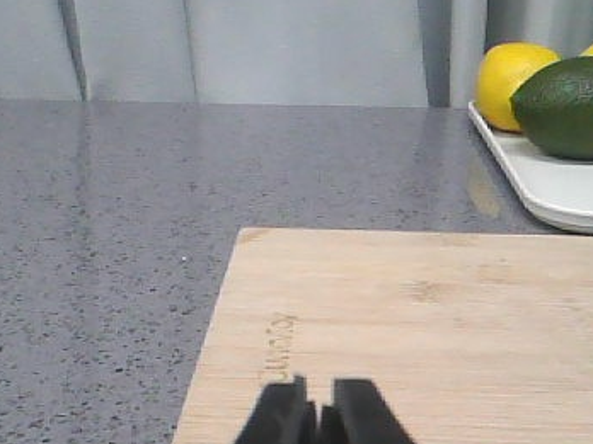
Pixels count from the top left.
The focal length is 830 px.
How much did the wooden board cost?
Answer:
Can't tell from the photo.
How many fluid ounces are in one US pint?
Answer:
One US pint contains 16 US fluid ounces.
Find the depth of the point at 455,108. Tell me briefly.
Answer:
It's 0.684 meters away.
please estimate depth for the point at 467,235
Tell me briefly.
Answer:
Roughly 0.382 meters from the viewpoint.
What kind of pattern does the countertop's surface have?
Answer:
The grey countertop is covered in small dark speckles.
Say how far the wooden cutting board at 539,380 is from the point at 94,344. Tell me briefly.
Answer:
About 0.162 meters, straight-line.
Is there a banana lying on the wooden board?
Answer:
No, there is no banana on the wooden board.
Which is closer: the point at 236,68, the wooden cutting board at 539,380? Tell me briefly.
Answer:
The nearer one is the wooden cutting board at 539,380.
